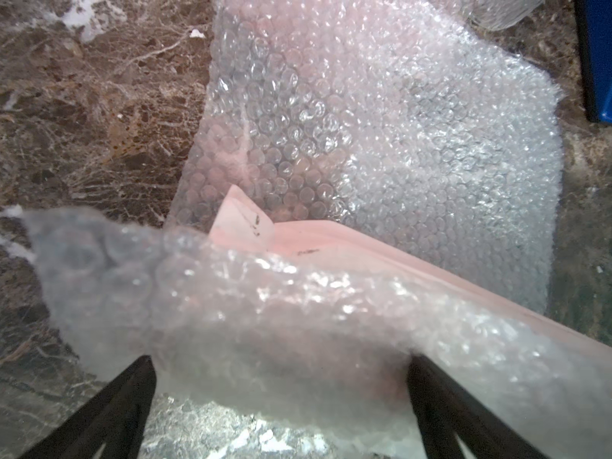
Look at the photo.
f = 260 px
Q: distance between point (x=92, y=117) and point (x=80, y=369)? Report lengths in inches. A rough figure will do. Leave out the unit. 5
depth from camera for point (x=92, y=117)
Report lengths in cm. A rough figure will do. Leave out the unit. 13
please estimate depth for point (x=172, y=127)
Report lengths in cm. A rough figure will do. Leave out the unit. 15
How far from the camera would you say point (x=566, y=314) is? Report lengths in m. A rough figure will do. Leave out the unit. 0.25
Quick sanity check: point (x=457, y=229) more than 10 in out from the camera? no
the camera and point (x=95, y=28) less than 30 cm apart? yes
